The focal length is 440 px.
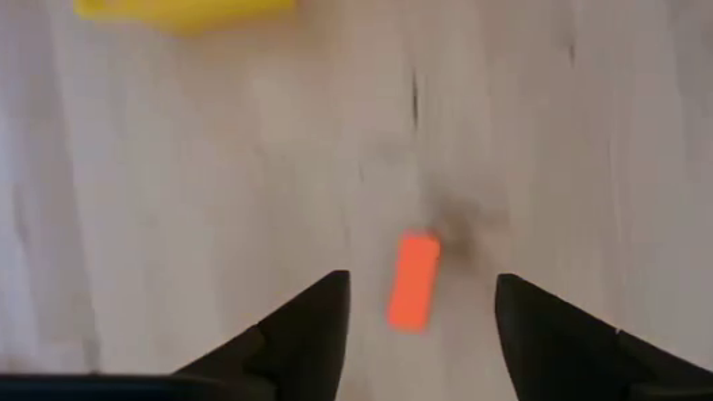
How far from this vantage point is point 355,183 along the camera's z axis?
267 millimetres

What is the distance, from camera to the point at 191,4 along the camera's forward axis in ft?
0.805

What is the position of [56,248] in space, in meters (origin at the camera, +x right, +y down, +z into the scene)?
(-0.211, 0.034, 0.317)

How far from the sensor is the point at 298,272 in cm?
27.6

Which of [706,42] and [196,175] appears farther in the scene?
[196,175]

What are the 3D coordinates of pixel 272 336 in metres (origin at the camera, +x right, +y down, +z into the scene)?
(-0.013, 0.022, 0.070)

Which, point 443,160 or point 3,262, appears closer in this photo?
point 443,160

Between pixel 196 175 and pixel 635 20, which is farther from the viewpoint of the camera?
pixel 196 175

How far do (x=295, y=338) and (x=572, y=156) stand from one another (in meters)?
0.218

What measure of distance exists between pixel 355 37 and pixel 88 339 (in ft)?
0.899

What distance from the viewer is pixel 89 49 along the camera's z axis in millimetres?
309

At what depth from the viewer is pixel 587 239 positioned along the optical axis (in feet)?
0.776

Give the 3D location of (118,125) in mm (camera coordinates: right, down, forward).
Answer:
(-160, -50, 304)

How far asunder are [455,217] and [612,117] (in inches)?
4.00

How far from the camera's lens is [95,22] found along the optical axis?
30.8 centimetres

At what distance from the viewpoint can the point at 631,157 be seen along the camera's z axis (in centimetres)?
23.1

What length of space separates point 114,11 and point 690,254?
0.340m

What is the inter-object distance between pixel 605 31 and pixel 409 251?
0.529 feet

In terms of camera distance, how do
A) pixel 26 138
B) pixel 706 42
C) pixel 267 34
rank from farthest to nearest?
pixel 26 138
pixel 267 34
pixel 706 42

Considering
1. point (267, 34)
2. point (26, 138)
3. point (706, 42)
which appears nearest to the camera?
point (706, 42)

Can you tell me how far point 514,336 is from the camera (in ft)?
0.296

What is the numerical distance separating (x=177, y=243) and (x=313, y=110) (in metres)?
0.126

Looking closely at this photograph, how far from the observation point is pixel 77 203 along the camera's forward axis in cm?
31.2
